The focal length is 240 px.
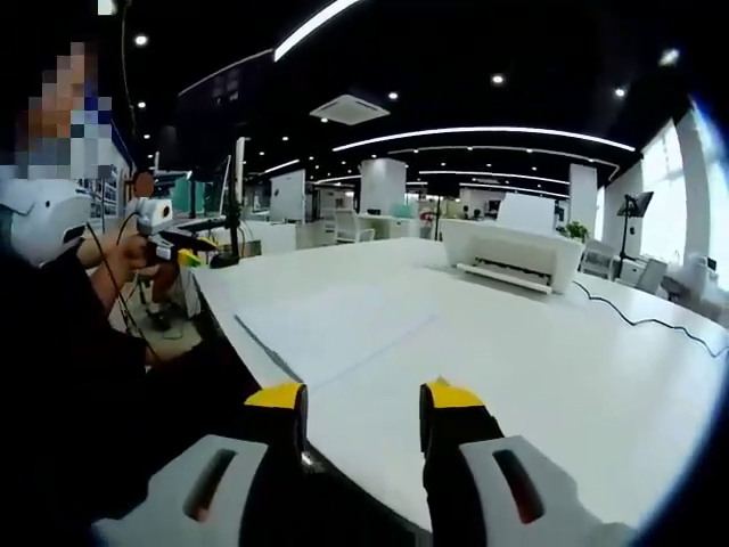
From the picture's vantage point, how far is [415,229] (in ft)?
12.99

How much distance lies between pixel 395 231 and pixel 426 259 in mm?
3218

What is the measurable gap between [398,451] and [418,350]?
0.15 m

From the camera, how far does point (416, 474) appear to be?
0.12 m

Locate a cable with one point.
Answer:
[655, 320]

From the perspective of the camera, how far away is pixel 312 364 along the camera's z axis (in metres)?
0.25

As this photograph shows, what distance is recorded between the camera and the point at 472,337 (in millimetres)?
312

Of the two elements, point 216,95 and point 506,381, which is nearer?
point 506,381

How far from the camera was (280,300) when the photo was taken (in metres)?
0.42

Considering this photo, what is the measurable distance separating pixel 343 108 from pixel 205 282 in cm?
352.1

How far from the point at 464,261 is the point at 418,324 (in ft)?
1.32

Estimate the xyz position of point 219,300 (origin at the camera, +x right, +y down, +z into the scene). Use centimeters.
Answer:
(-27.3, 4.4, 39.6)

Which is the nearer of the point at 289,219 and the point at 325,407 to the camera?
the point at 325,407

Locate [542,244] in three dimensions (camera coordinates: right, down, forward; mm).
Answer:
(434, -79, 459)

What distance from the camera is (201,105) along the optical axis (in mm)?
693

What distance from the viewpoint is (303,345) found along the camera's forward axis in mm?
288

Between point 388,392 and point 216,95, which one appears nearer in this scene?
point 388,392

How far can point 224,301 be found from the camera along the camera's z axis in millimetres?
394
